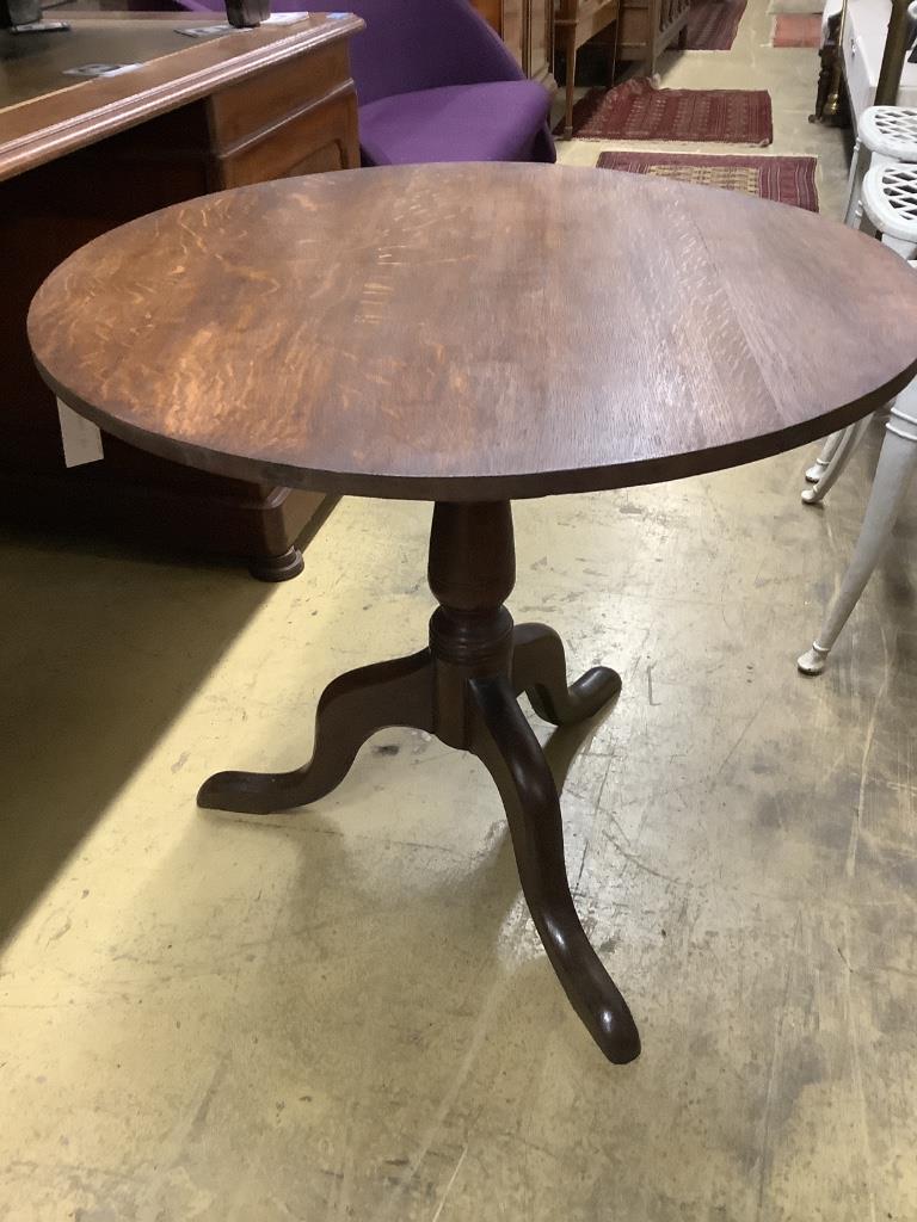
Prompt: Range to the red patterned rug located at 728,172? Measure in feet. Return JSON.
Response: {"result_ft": 11.9}

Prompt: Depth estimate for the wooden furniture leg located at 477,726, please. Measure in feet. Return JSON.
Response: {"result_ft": 5.0}

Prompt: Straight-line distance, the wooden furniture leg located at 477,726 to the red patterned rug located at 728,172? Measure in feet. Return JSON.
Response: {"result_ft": 8.1}

